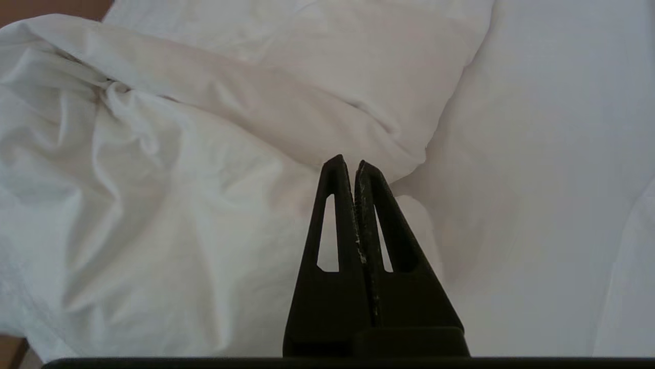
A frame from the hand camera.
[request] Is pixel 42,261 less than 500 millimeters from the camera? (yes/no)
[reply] yes
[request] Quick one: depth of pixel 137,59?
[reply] About 271 millimeters.
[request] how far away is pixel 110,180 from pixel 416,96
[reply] 304 millimeters or so.
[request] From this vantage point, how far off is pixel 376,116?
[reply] Pixel 376,116 sits about 338 millimeters away.
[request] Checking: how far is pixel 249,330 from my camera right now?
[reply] Maybe 268 millimeters.
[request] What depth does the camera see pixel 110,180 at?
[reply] 268 millimeters, roughly.
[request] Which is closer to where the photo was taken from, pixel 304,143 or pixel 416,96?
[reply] Pixel 304,143 is closer.
